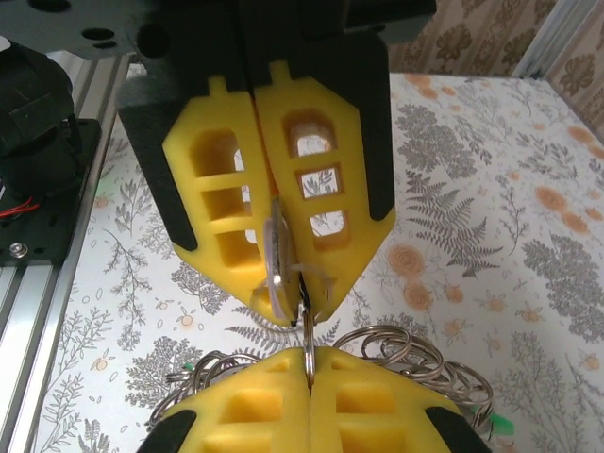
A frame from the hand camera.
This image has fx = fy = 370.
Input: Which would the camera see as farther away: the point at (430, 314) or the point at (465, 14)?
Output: the point at (465, 14)
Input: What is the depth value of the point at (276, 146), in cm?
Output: 7.6 centimetres
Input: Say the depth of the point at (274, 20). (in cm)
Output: 6.6 centimetres
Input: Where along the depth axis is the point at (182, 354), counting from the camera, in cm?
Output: 30.4 centimetres
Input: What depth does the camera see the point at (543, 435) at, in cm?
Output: 29.9 centimetres
